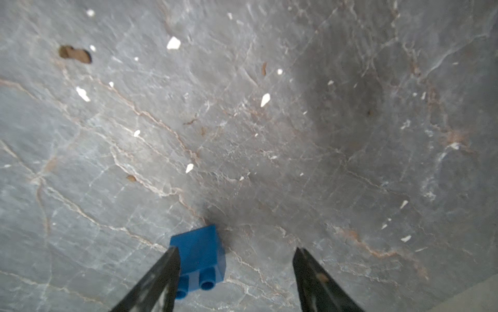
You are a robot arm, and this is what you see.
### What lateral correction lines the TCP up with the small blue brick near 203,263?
left 22mm

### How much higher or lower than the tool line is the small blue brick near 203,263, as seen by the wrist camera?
down 9mm

